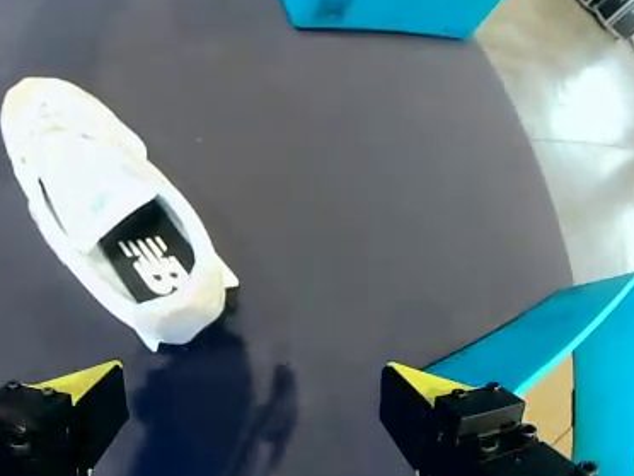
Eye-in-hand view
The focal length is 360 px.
How far from the spot at [346, 200] is the spot at [462, 173] (cm)? No need to be exact. Say it as you would aloud.
seventeen centimetres

Find the distance between the spot at [84, 214] and the camera. Measure in cm. No need to be exact. Say it as you would aloud.
nineteen centimetres

How far does the camera sit from the spot at [346, 200] (cm)? No need to be exact. Say it as you would aloud.
thirty-five centimetres

Would you say the spot at [462, 173] or the spot at [358, 449] is farther from the camera?
the spot at [462, 173]

Is it the spot at [241, 98] or the spot at [74, 171] that's farther from the camera?
the spot at [241, 98]

What is the distance between the camera and the spot at [130, 176] (cm)? No need to be exact. Say it as you would aloud.
twenty-one centimetres

